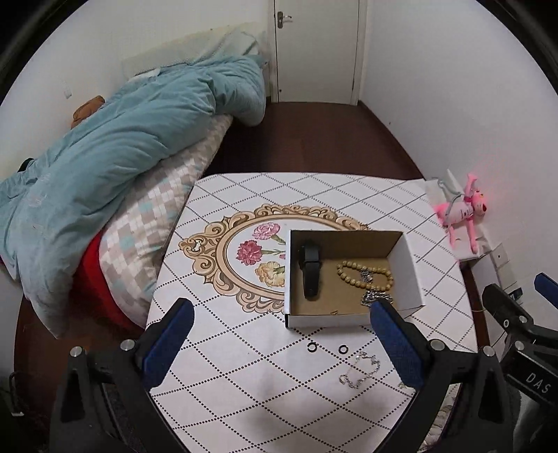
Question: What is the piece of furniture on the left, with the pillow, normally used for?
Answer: It is normally used for sleeping or resting.

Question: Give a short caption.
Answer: An open box holding a beaded string and a black object sits on a patterned tabletop near a bed, with black gripper parts at the sides.

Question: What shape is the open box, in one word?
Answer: Rectangular

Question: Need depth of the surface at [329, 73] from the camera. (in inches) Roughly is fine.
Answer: 65 inches

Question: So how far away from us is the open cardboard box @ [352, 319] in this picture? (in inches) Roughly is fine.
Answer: 9 inches

